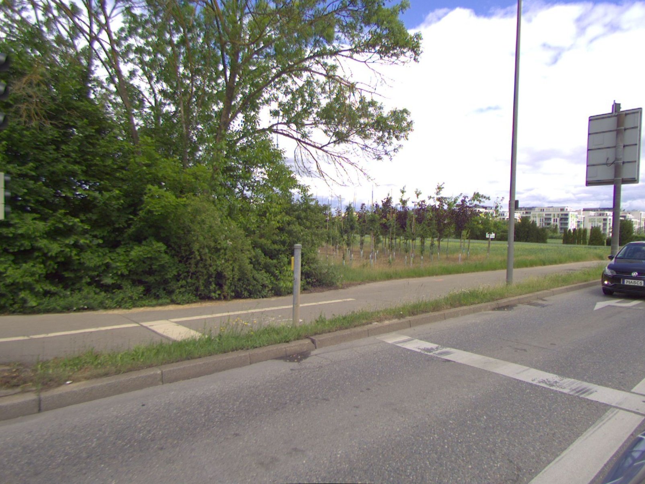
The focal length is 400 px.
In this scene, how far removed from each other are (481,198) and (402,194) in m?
7.92

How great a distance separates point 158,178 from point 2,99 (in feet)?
19.8

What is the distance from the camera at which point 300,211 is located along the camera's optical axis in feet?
42.2

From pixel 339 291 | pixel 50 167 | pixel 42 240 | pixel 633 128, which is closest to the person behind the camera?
pixel 42 240

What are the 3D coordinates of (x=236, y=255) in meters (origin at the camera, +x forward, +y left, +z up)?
(10.19, 2.18, -0.32)

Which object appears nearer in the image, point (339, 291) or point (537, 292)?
point (537, 292)

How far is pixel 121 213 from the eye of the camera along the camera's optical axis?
374 inches

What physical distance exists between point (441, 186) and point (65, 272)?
102 ft

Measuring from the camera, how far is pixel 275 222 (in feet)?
36.8

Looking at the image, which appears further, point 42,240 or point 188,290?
point 188,290

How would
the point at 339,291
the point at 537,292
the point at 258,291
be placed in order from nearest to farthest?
1. the point at 537,292
2. the point at 258,291
3. the point at 339,291

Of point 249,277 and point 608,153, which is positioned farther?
point 608,153

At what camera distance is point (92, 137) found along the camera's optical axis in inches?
377

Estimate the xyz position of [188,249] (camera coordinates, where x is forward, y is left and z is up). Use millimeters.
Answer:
(9962, 3299, -167)

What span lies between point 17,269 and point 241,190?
21.6 feet

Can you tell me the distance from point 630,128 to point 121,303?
22700 mm

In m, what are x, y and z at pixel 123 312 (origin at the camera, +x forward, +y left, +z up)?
(8.13, 4.00, -1.37)

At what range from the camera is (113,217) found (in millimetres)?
9206

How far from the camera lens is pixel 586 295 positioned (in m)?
10.3

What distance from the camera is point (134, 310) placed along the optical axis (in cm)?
835

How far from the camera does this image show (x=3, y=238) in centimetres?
787

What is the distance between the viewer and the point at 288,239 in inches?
475

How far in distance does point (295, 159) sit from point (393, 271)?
6.39 meters
